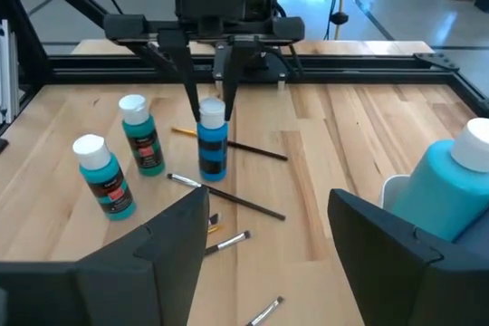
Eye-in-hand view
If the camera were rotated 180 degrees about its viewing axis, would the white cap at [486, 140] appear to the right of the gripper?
No.

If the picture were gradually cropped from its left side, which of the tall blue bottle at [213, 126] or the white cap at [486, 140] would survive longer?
The white cap.

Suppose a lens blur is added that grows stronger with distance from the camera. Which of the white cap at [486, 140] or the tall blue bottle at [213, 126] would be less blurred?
The white cap.

